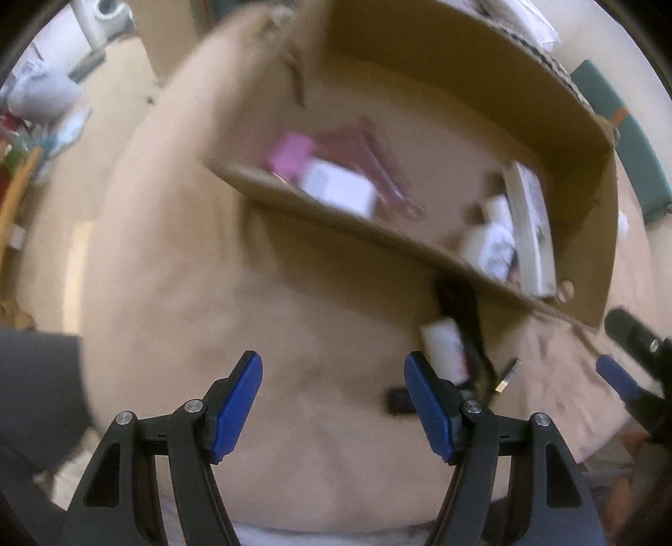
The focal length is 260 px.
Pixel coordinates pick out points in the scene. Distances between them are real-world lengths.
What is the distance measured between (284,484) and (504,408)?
20.4 cm

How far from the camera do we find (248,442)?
0.150 m

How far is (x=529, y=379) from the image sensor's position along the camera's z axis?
0.194m

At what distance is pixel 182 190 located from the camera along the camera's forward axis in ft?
0.558

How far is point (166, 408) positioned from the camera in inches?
5.66

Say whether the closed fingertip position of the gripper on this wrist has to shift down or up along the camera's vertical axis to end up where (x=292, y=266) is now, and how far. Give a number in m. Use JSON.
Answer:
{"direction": "up", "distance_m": 0.048}

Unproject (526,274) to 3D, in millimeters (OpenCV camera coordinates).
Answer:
(161, -9, 172)

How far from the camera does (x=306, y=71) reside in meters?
0.141

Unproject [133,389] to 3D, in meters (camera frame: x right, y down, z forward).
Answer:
(-0.151, 0.079, 0.141)

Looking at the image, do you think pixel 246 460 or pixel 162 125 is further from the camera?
pixel 162 125

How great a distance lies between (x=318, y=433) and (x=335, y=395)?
0.031 meters

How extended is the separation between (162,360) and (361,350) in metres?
0.143

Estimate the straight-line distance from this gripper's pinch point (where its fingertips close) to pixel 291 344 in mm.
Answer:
45

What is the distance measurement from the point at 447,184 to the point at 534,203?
0.089m

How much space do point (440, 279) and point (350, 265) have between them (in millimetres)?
73

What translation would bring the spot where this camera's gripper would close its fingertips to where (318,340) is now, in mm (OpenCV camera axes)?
(-9, 2, 40)

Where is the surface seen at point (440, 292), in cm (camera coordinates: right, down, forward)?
(8.4, 0.5, 18.9)

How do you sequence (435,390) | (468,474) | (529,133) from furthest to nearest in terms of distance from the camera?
(529,133)
(435,390)
(468,474)

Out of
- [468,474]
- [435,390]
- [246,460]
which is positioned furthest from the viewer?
[246,460]

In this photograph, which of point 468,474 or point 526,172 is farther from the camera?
point 526,172

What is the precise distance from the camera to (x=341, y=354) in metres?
0.171

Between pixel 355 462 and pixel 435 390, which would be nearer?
pixel 435 390

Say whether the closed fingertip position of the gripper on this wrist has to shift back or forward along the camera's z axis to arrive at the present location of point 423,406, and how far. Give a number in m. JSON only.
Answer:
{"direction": "back", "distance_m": 0.046}

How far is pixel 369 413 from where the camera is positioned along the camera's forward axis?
167 millimetres

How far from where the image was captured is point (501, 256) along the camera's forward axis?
16.4 centimetres

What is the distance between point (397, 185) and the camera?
189 millimetres

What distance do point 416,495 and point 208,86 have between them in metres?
0.445
